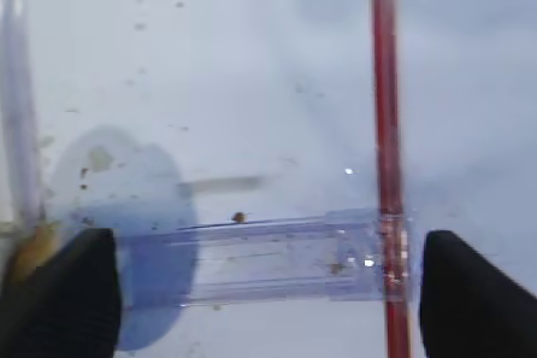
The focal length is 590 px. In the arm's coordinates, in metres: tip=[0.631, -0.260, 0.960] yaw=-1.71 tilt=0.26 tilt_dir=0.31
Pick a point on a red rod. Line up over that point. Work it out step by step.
Red rod: at (384, 83)
Going straight down, the gripper lands at: (304, 138)
Error right in the picture: about 0.035 m
Error up in the picture: about 0.025 m
Picture right, in the arm's axes = (cos(yaw), sin(yaw)) = (cos(-1.71), sin(-1.71)) = (-0.139, -0.990)
Picture up, in the arm's axes = (-sin(yaw), cos(yaw)) = (0.990, -0.139)
Move = error right * picture right + error up * picture up = 0.035 * (-0.139, -0.990) + 0.025 * (0.990, -0.139) = (0.020, -0.038) m
New position = tip + move = (0.631, -0.260) + (0.020, -0.038) = (0.651, -0.298) m
Distance to move = sqrt(0.020^2 + (-0.038)^2) = 0.043 m
Lined up before moving (within 0.02 m)? 0.043 >= 0.02, so no
